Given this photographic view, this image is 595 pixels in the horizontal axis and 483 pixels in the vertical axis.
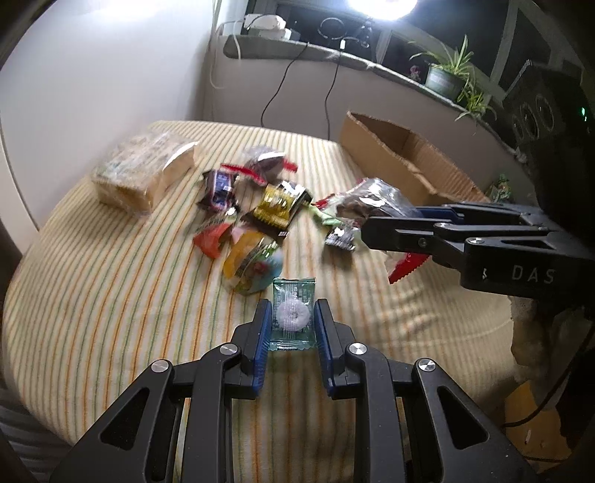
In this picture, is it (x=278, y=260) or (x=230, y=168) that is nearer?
(x=278, y=260)

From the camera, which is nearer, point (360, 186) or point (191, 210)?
point (360, 186)

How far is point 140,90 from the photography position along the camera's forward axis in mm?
270

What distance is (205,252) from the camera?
16.2cm

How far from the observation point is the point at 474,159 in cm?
64.2

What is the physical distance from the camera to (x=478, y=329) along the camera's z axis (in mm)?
164

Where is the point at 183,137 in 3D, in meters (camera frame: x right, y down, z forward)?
(-0.126, -0.126, 0.219)

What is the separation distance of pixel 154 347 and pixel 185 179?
0.591ft

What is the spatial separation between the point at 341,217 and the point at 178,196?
0.16m

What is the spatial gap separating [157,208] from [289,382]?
185mm

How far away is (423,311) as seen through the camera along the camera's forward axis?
16.9 cm

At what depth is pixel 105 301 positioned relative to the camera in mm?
116

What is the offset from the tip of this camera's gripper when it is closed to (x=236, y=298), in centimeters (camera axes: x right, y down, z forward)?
(-3.8, -0.1, 1.5)

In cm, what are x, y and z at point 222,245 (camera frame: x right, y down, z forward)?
(-5.6, -0.1, 17.3)

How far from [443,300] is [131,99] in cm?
53.1

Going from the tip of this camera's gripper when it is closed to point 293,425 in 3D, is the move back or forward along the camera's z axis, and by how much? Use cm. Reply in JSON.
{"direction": "back", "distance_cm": 3.1}

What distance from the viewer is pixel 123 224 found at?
163 millimetres

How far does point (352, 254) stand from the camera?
19.7 centimetres

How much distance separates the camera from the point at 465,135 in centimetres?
58.3

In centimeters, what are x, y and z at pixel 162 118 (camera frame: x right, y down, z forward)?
(-29.2, -28.6, 38.7)

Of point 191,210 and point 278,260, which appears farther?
point 191,210

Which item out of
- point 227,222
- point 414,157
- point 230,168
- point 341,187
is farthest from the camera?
point 414,157

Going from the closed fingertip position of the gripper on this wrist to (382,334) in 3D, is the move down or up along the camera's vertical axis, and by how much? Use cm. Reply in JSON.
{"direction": "down", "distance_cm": 2.9}

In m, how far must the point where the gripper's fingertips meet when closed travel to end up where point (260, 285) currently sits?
0.03

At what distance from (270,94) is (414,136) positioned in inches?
16.22

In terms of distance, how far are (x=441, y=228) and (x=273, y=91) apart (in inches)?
25.33

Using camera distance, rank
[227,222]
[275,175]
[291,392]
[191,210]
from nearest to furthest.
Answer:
[291,392] → [227,222] → [191,210] → [275,175]
